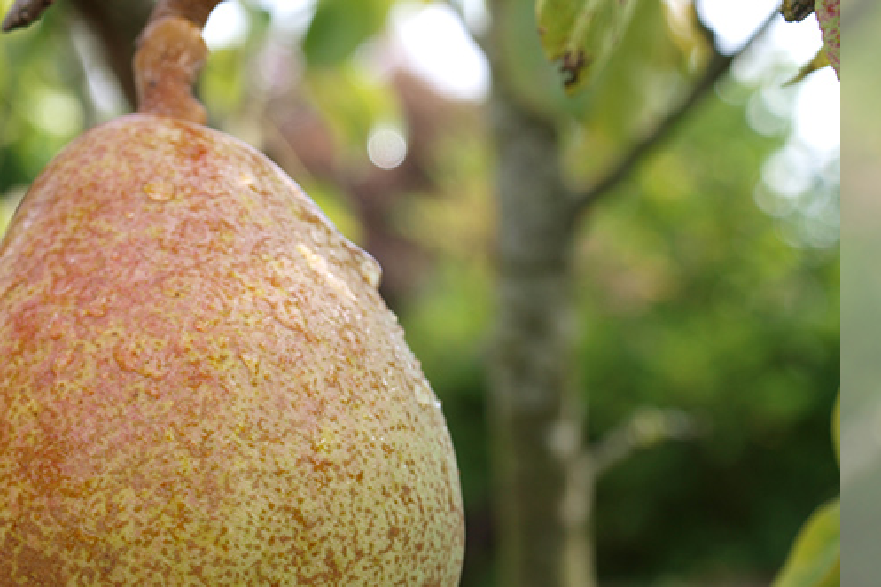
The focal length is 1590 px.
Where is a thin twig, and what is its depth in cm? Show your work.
Pixel: (669, 121)
Opposite edges: (573, 213), (777, 13)
Size in pixels = √((777 - 573)² + (213 - 13)²) = 286 px
Real size ≈ 6.7 cm
Depth = focal length × real size / size in pixels = 1590 × 6.7 / 286 = 37.2 cm
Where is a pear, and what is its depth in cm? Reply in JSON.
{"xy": [178, 472], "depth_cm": 20.5}
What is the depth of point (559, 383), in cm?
43.8
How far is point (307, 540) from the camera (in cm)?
20.8
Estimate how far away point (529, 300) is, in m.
0.44
